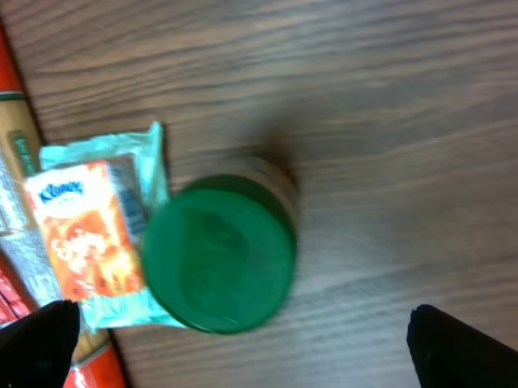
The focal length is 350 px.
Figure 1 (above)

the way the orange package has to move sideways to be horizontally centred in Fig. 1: right.
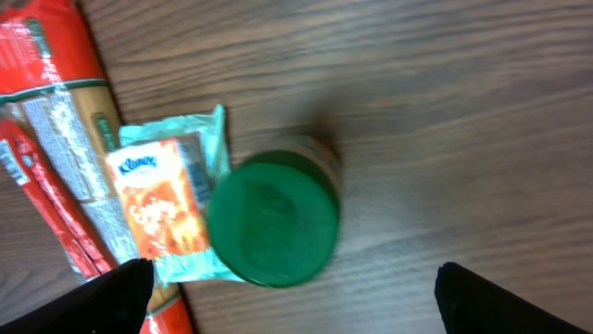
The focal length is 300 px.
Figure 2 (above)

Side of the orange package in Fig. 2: left.
